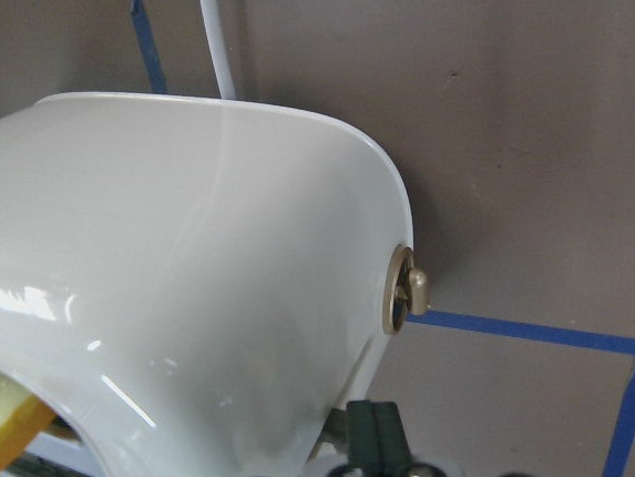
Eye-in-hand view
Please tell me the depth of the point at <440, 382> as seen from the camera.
The point at <440, 382> sits about 11.7 inches away.

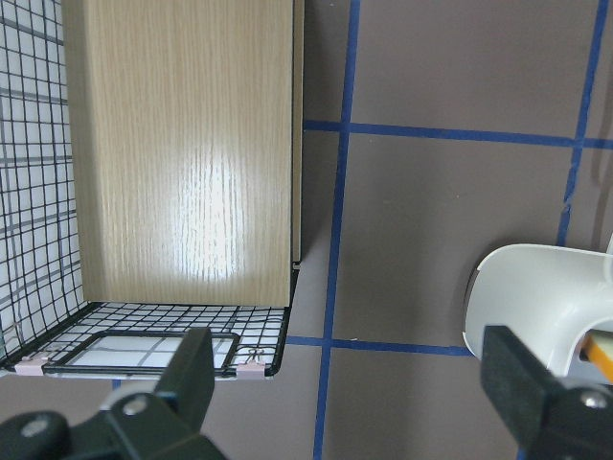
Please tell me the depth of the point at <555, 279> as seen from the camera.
The point at <555, 279> sits about 17.8 inches away.

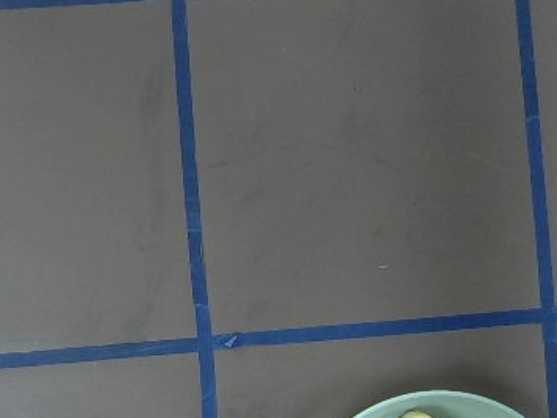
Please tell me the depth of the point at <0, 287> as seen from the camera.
The point at <0, 287> sits about 18.3 inches away.

